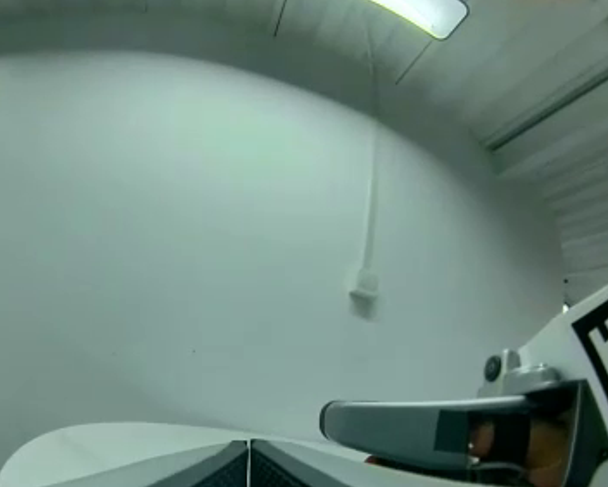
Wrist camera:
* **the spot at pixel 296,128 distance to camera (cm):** 108
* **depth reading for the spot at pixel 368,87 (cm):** 135
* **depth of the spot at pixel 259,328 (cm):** 76
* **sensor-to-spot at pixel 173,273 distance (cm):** 73
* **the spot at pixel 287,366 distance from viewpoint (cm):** 75
